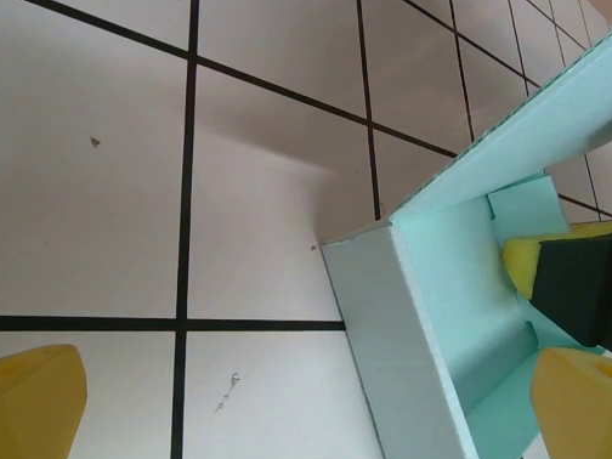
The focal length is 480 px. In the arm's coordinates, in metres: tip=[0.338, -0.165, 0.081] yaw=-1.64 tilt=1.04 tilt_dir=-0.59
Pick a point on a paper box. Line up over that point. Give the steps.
Paper box: at (401, 316)
Going straight down, the gripper lands at: (151, 376)
Gap right in the image ~ 0.078 m
Gap up in the image ~ 0.022 m
Image right, in the arm's axes = (cos(yaw), sin(yaw)) = (cos(-1.64), sin(-1.64)) = (-0.069, -0.998)
Image up, in the arm's axes = (-sin(yaw), cos(yaw)) = (0.998, -0.069)
Move = gap right * image right + gap up * image up = 0.078 * (-0.069, -0.998) + 0.022 * (0.998, -0.069) = (0.017, -0.079) m
Goal = tip + move = (0.338, -0.165) + (0.017, -0.079) = (0.355, -0.244) m
Distance to move = sqrt(0.017**2 + (-0.079)**2) = 0.081 m
Lined up already (within 0.02 m)? 0.081 >= 0.02, so no
